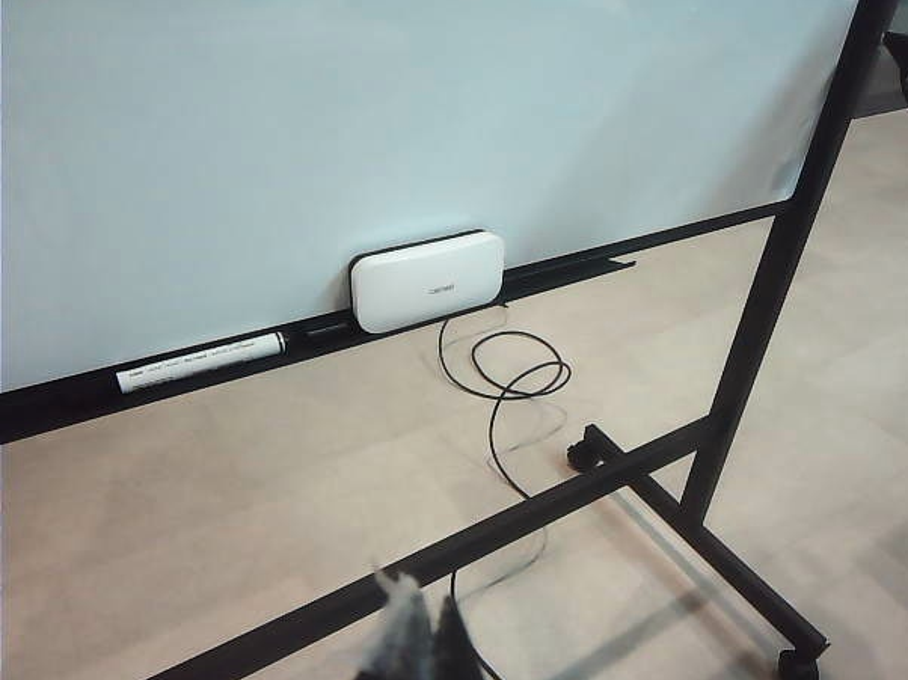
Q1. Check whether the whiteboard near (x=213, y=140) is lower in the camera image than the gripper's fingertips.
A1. No

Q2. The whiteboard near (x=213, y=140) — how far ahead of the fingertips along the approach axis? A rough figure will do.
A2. 36 cm

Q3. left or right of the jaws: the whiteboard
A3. Left

